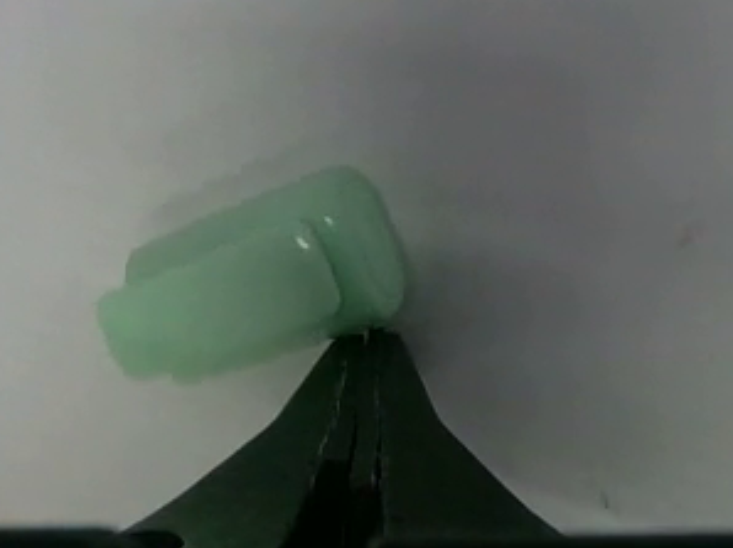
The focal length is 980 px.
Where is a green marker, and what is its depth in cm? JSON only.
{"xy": [296, 266], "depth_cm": 14.1}
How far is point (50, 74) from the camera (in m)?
0.159
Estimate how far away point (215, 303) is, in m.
0.144
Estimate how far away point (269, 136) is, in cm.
14.8
